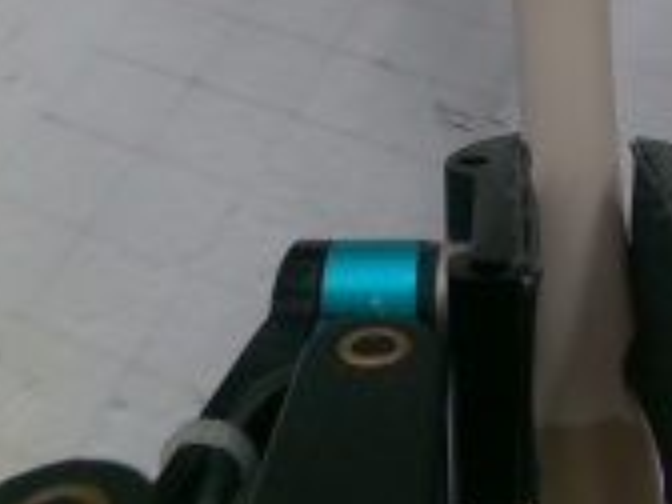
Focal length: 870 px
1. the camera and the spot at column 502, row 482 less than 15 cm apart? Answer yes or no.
yes
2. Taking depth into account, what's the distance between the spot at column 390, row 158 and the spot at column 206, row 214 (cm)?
My estimate is 3.7 cm.
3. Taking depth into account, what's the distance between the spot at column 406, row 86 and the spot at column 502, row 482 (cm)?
Close to 11.9 cm.
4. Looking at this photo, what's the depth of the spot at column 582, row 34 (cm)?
That's 10.7 cm.
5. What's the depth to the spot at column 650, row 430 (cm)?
About 8.9 cm from the camera.
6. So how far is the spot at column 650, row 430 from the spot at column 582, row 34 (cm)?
It's about 5.0 cm.
